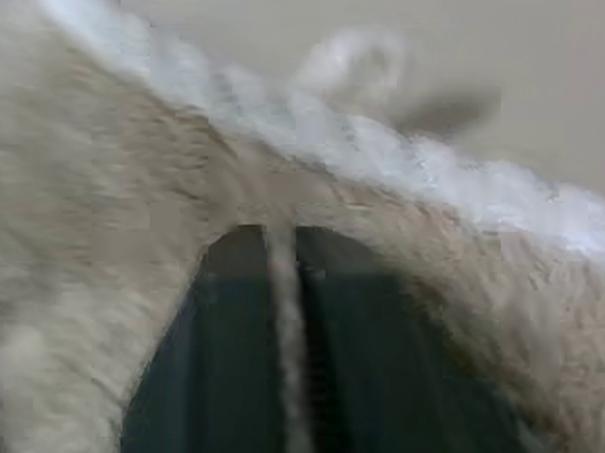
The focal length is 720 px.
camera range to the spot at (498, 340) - 9.2 cm
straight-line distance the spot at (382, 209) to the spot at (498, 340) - 2.4 cm
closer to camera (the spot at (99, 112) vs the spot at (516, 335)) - the spot at (516, 335)
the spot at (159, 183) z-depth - 11.3 cm
